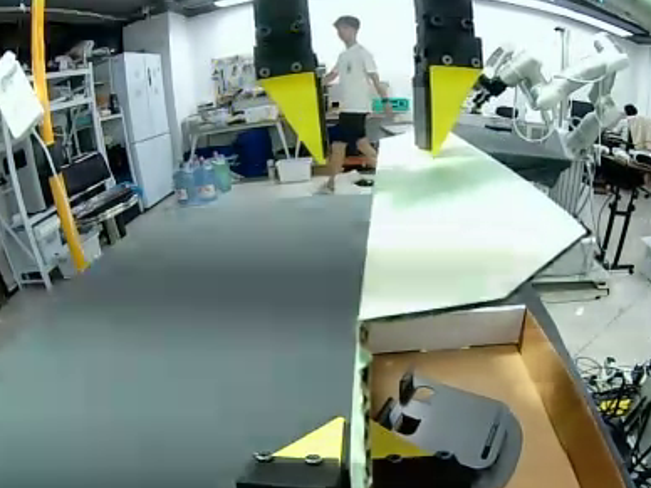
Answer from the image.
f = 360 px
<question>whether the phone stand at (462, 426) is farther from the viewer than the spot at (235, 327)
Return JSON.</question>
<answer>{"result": false}</answer>
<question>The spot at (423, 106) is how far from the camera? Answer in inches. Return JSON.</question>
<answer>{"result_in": 5}</answer>
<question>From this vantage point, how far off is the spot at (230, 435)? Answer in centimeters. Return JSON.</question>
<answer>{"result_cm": 22}</answer>
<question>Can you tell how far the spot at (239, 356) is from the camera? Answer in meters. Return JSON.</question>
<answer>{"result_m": 0.30}</answer>
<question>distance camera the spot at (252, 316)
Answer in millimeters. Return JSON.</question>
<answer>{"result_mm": 357}</answer>
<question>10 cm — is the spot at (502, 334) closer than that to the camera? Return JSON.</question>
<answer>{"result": false}</answer>
